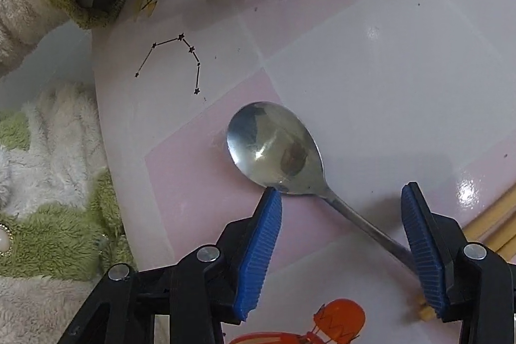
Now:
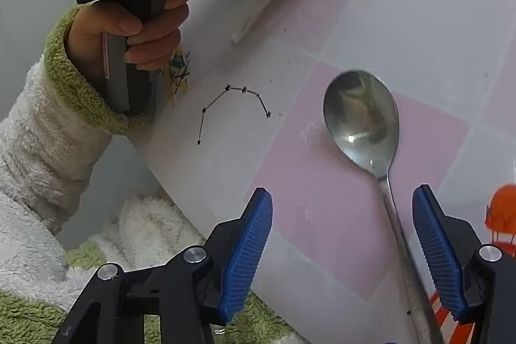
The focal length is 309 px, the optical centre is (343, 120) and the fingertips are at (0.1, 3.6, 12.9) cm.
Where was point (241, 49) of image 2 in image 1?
[211, 5]
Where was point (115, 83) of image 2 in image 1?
out of view
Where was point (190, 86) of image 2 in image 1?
[155, 13]
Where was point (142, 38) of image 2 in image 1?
out of view
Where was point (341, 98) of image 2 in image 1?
[255, 122]
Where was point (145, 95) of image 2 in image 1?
[111, 0]
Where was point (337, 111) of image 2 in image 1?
[242, 133]
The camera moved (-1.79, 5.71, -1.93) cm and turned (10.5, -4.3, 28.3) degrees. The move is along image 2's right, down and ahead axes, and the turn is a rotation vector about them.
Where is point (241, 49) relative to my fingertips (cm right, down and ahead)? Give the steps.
Match in image 1: (211, 5)
Lens distortion: large, but it has little effect on this depth
Corrected for the turn = (211, 5) rotated by (-10.5, 4.3, -28.3) degrees = (218, 131)
Disparity in y = 131 - 49 = 82 px
Pixels from centre = 131 - 120 = 11 px
Depth = (focal length × move down - pixels from centre × move ahead) / disparity = (309 × 5.71 - 11 × (-1.93)) / 82 = (1764.39 - (-21.23)) / 82 = 1785.62 / 82 = 21.8 cm
Right of the camera ≈ -7.5 cm
Down from the camera ≈ -5.3 cm
From the fingertips = (right, down, depth) - fingertips = (-7.5, -5.3, 21.8) - (0.1, 3.6, 12.9) = (-7.6, -8.9, 8.9) cm
Between the fingers? no
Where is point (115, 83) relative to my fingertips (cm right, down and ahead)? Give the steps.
Match in image 1: out of view, so can't triangulate
Depth by eye ≈ 18.5 cm
Right of the camera ≈ -17.1 cm
Down from the camera ≈ -2.7 cm
From the fingertips = (right, down, depth) - fingertips = (-17.1, -2.7, 18.5) - (0.1, 3.6, 12.9) = (-17.2, -6.3, 5.6) cm
Between the fingers? no
